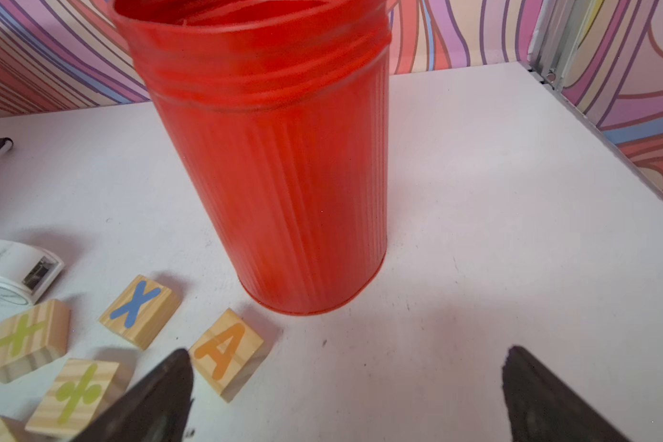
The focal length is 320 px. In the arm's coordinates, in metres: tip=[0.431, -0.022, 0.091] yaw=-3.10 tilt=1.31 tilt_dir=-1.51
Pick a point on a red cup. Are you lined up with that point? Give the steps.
Red cup: pixel (259, 40)
Spot straight below the gripper: (360, 441)
Gap right in the image: about -0.024 m
Gap up in the image: about 0.056 m
Image right, in the arm's axes = (cos(yaw), sin(yaw)) = (cos(-3.10), sin(-3.10)) = (-0.999, -0.042)
Image up, in the arm's axes = (-sin(yaw), cos(yaw)) = (0.042, -0.999)
Move = gap right * image right + gap up * image up = -0.024 * (-0.999, -0.042) + 0.056 * (0.042, -0.999) = (0.026, -0.055) m
Goal = tip + move = (0.431, -0.022) + (0.026, -0.055) = (0.457, -0.077) m
Distance to move = sqrt(0.026^2 + (-0.055)^2) = 0.061 m
Lined up (within 0.02 m)? 0.061 >= 0.02, so no
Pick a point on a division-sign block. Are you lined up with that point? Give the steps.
Division-sign block: pixel (91, 382)
Spot straight below the gripper: (360, 441)
Gap right in the image: about -0.135 m
Gap up in the image: about 0.021 m
Image right, in the arm's axes = (cos(yaw), sin(yaw)) = (cos(-3.10), sin(-3.10)) = (-0.999, -0.042)
Image up, in the arm's axes = (-sin(yaw), cos(yaw)) = (0.042, -0.999)
Move = gap right * image right + gap up * image up = -0.135 * (-0.999, -0.042) + 0.021 * (0.042, -0.999) = (0.136, -0.015) m
Goal = tip + move = (0.431, -0.022) + (0.136, -0.015) = (0.567, -0.037) m
Distance to move = sqrt(0.136^2 + (-0.015)^2) = 0.137 m
Lined up (within 0.02 m)? 0.137 >= 0.02, so no
